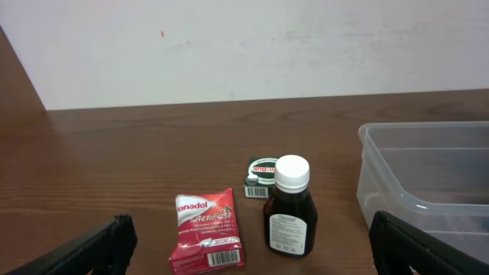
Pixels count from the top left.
Which way should a virtual pan shift the view, left or right, so that the container seen at column 423, row 182 drifts toward the centre? Answer: Right.
Which arrow key, right or left, moves a cursor on this image from the red Panadol pack toward the white cap seen at column 291, row 165? Answer: Right.
If the camera were pointing due north, would the red Panadol pack be east or west of the white cap seen at column 291, row 165? Answer: West.
Reading the photo as a north-up map, which of the red Panadol pack or the white cap seen at column 291, row 165 would you reach first when walking in from its northern edge? Answer: The white cap.
If the goal is to get the container seen at column 423, row 182 nearer the photo's vertical midline, should I tap its left or right side? Answer: Right.
